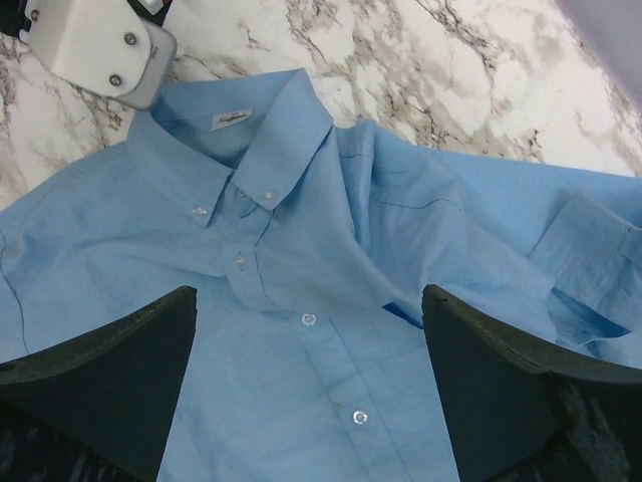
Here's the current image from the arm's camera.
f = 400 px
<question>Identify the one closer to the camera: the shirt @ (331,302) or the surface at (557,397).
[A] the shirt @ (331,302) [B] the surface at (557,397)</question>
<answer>[B] the surface at (557,397)</answer>
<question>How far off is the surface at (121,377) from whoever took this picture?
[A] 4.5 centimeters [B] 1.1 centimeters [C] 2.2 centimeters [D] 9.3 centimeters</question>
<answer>[D] 9.3 centimeters</answer>
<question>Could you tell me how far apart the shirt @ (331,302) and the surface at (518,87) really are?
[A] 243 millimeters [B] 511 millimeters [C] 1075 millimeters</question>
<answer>[A] 243 millimeters</answer>
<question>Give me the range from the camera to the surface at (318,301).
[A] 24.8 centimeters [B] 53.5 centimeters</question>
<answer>[A] 24.8 centimeters</answer>
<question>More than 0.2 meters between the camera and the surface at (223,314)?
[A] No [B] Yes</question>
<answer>[B] Yes</answer>
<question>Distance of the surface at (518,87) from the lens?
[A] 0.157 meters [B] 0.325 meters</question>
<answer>[B] 0.325 meters</answer>
